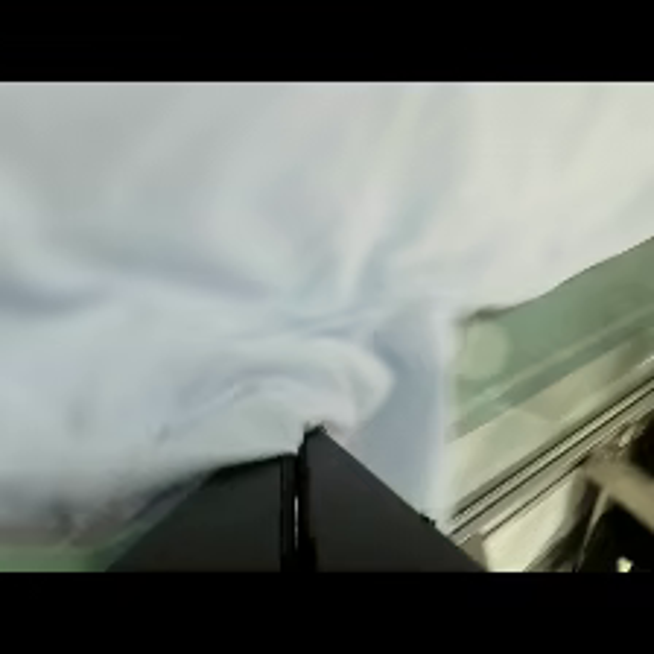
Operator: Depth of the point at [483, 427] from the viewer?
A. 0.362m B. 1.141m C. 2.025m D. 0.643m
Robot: A
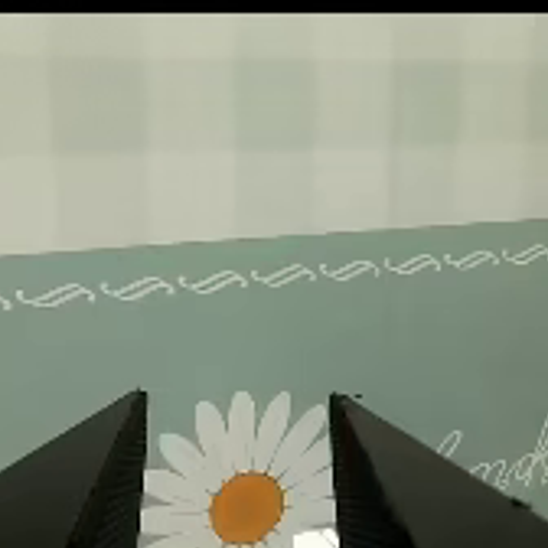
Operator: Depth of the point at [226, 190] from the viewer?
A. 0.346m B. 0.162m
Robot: A
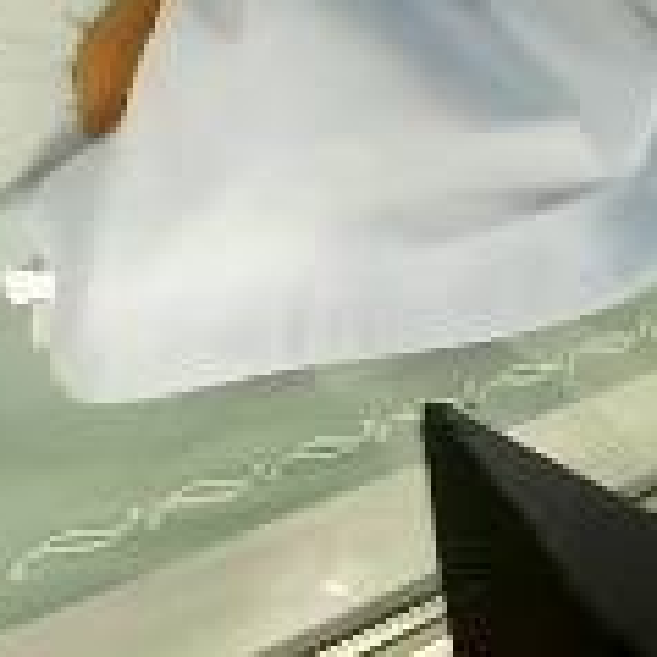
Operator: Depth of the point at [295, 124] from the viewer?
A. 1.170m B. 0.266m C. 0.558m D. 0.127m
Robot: B
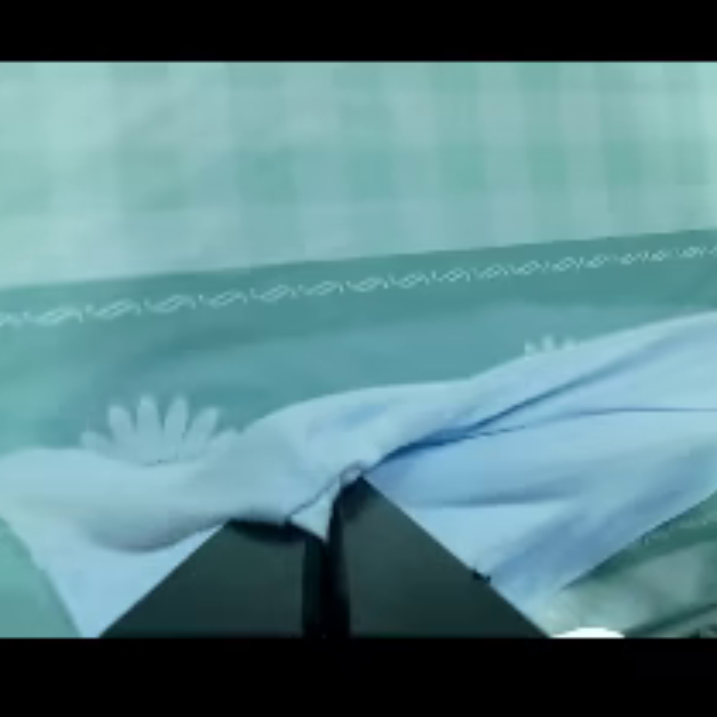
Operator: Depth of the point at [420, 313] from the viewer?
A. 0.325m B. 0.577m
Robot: B
